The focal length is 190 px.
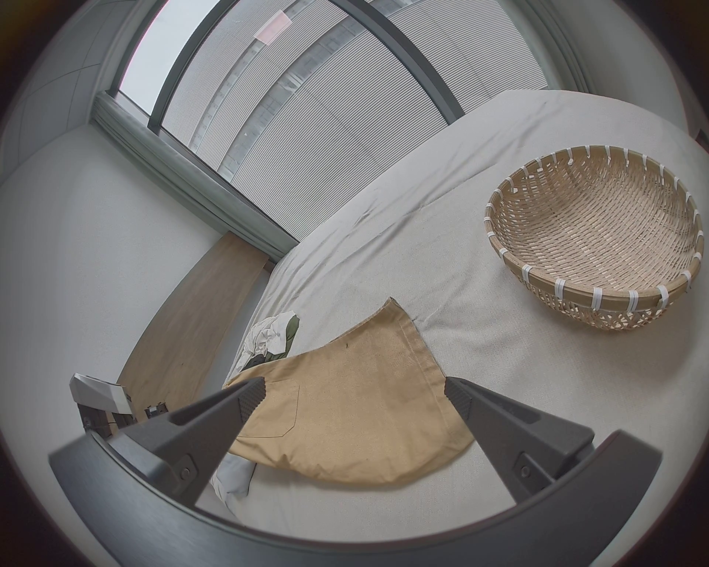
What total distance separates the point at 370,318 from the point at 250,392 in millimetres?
288

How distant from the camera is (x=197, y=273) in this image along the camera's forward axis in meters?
0.98

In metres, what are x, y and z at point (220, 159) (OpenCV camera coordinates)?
(-0.971, -0.906, 1.060)

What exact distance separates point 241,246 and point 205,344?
77.7 cm

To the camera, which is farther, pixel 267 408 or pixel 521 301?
pixel 267 408

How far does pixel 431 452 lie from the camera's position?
0.520 ft

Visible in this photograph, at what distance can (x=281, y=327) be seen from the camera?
1.919 ft

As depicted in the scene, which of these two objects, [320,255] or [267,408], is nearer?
[267,408]

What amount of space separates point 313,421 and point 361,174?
4.172 ft

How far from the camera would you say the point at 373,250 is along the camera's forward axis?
0.50m

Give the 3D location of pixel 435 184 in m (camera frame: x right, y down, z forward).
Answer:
(0.236, -0.289, 0.487)

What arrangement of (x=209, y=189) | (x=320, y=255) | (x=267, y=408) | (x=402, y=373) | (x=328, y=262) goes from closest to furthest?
(x=402, y=373) < (x=267, y=408) < (x=328, y=262) < (x=320, y=255) < (x=209, y=189)

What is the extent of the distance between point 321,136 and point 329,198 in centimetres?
41.7

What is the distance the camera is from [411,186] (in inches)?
23.49

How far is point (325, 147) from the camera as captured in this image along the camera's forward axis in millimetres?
1031

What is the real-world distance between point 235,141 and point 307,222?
786 mm

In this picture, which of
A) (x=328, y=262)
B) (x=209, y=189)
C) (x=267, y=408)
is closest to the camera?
(x=267, y=408)

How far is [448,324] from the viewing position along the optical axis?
0.24 metres

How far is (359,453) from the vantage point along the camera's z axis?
204 mm

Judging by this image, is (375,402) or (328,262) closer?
(375,402)

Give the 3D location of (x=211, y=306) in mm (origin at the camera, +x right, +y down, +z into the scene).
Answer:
(-837, 134, 965)

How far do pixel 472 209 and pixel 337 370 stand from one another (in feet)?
1.33

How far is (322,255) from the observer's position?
2.578ft
